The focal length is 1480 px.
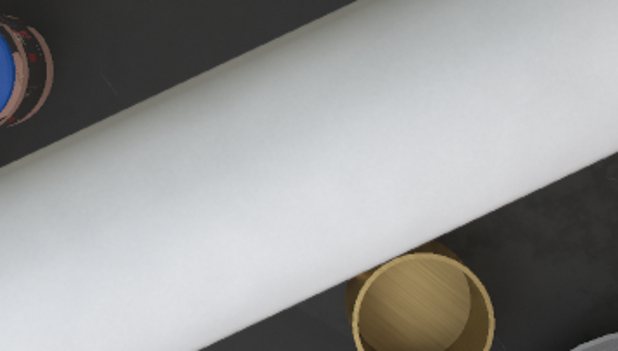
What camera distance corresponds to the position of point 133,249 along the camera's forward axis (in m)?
0.310

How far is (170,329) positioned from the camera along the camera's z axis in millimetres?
318

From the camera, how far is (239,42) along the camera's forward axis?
3.088 ft

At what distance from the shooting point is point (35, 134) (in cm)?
94.2

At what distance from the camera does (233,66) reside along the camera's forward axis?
33.0 cm

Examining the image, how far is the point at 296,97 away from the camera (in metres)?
0.315

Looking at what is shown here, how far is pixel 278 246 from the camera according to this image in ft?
1.034
